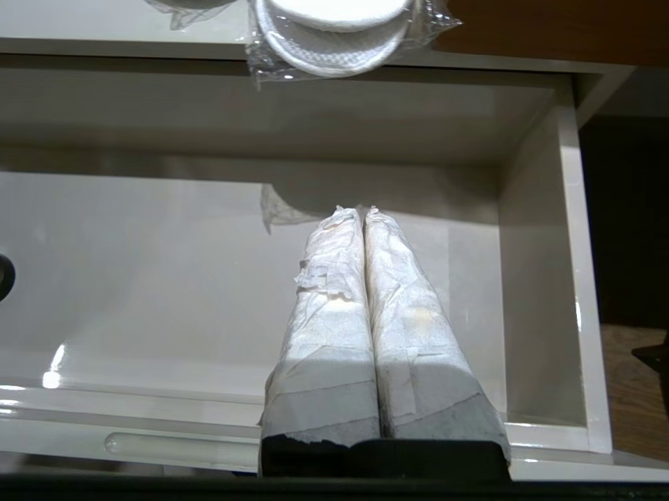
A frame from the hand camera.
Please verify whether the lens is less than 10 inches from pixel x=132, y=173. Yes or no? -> No.
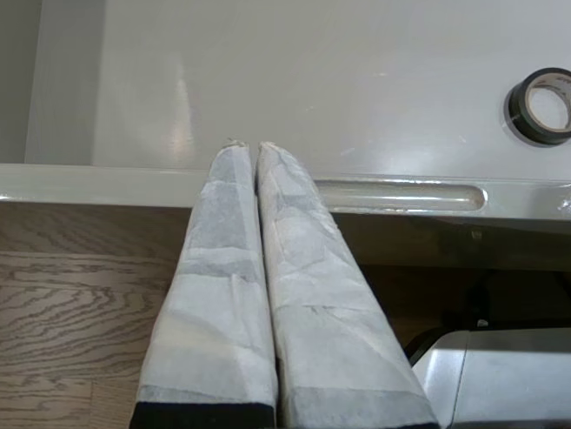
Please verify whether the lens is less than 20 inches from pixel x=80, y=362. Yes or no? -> No.
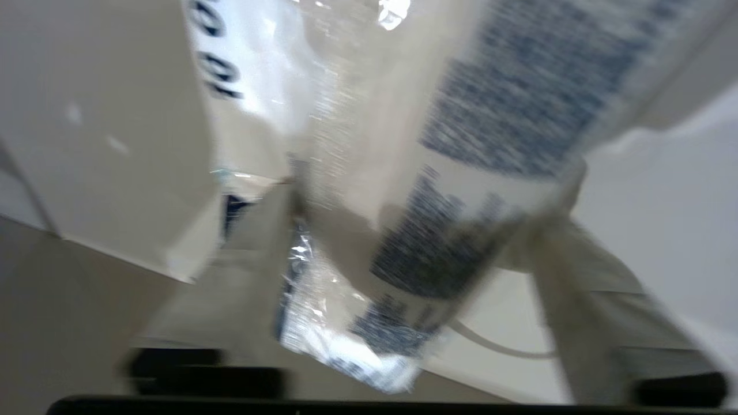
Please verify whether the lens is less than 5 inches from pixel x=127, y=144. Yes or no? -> No.
